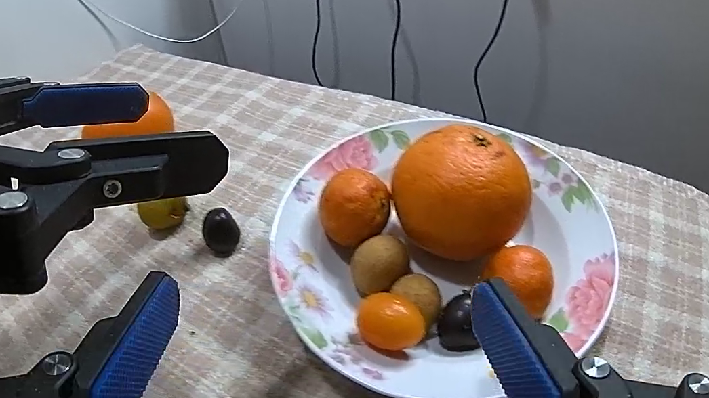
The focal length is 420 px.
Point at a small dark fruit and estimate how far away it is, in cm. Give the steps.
Location: (219, 227)
Endpoints: (210, 211), (231, 254)
Span in pixels = √((231 − 210)² + (254 − 211)²) = 48 px
Physical span ≈ 2.8 cm
Depth = focal length × physical span / span in pixels = 420 × 2.8 / 48 = 24.5 cm
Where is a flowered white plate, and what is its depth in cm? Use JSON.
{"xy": [569, 227], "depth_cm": 19.9}
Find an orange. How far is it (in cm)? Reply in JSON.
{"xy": [460, 184], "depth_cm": 18.4}
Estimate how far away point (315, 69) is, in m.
0.611
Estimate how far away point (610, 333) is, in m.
0.169
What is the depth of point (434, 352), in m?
0.170
